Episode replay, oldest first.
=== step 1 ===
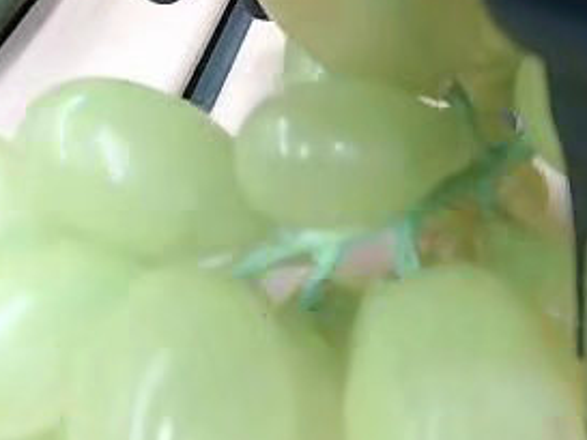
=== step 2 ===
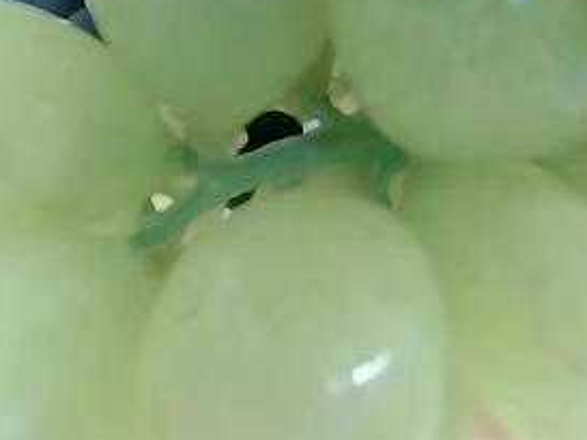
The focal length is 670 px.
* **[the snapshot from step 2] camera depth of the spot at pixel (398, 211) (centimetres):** 7.1
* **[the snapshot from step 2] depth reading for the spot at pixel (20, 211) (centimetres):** 6.7
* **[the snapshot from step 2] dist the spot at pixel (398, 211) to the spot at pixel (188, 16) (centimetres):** 2.9
